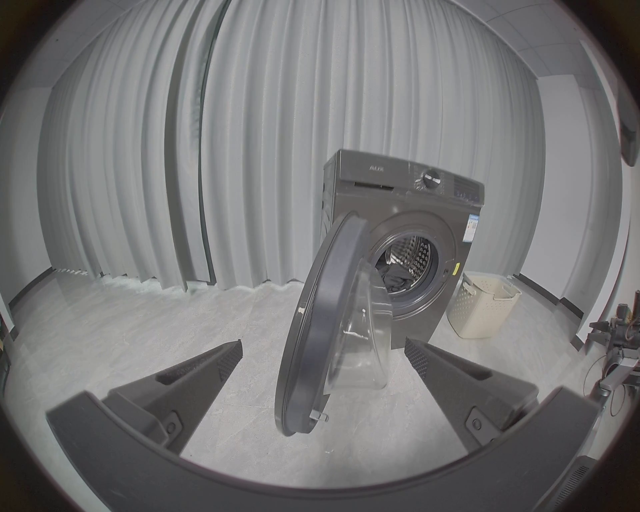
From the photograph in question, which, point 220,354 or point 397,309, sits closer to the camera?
point 220,354

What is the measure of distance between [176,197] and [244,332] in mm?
910

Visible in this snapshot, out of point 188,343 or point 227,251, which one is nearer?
point 188,343

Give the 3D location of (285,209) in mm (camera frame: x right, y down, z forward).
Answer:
(-205, -288, 1046)

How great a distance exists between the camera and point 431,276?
2.123ft

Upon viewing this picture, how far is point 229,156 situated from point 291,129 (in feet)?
1.285

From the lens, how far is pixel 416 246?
725mm

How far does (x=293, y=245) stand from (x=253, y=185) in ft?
1.501

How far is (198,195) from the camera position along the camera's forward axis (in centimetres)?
88.7

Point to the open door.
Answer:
(327, 327)

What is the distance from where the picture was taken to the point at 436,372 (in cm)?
6.4

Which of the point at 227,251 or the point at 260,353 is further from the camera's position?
the point at 227,251

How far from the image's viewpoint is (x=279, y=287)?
1.286m

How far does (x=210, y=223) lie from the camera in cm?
95.8

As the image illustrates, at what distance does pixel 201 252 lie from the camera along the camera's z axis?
3.380 feet

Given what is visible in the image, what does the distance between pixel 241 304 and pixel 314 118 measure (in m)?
1.228

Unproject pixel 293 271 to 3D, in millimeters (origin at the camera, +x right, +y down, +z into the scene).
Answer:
(-183, 119, 1255)

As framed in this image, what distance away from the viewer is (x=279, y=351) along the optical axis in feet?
2.549
